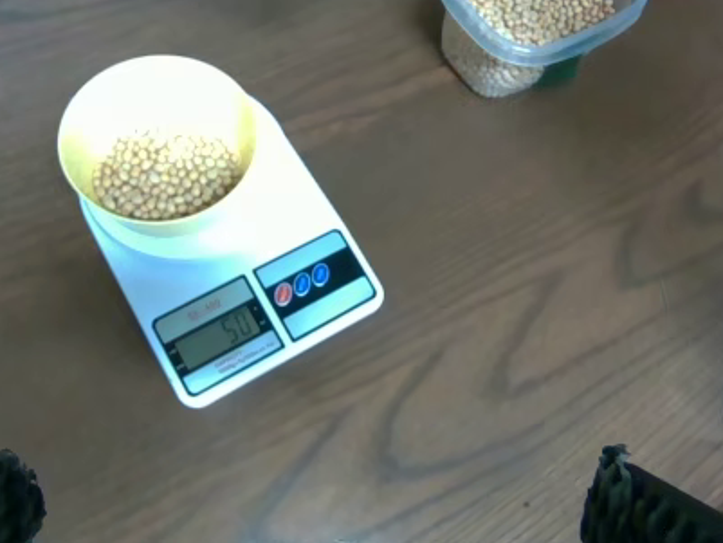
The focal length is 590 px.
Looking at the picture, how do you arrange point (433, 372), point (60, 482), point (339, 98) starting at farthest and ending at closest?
point (339, 98) → point (433, 372) → point (60, 482)

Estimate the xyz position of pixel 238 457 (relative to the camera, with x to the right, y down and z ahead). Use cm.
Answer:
(-7.6, 11.4, 35.3)

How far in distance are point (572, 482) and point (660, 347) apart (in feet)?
0.406

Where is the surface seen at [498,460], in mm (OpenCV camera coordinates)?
(87, 122, 380)

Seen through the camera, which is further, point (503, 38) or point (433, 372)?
point (503, 38)

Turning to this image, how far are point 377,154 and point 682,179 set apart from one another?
253 mm

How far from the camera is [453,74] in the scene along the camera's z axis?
50.6 centimetres

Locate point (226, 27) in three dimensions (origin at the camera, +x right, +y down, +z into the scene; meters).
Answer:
(-0.114, -0.204, 0.488)

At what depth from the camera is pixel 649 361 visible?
0.427 m

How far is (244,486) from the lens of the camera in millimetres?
347

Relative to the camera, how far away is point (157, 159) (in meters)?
0.373

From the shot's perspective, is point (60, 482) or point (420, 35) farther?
point (420, 35)

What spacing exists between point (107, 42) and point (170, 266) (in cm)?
22.0

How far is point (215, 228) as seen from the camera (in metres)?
0.362

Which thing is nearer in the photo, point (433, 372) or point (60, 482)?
point (60, 482)

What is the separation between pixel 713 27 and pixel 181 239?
539mm

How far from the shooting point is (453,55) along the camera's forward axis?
1.606 feet

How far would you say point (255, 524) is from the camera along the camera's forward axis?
340 millimetres

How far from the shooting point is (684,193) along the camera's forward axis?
0.494 m

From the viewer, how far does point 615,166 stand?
49.4 centimetres

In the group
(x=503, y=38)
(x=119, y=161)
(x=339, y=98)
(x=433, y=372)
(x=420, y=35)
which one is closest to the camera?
(x=119, y=161)

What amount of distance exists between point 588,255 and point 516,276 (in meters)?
0.063

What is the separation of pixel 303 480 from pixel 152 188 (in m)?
0.204
